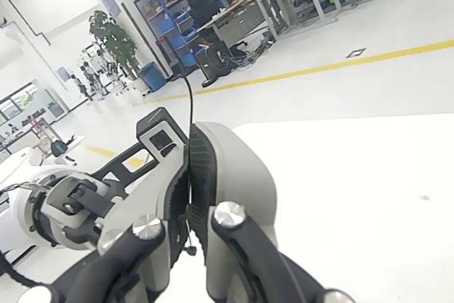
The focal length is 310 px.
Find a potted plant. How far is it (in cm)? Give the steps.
Location: (110, 36)
Endpoints: (91, 16), (139, 67)
Span in pixels = sqrt((139 - 91)^2 + (67 - 16)^2) = 70 px
Real span: about 125.9 cm
Depth = focal length * real span / span in pixels = 310 * 125.9 / 70 = 557.6 cm
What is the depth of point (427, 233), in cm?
33.6
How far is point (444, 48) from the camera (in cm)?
189.0
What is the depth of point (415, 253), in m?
0.326
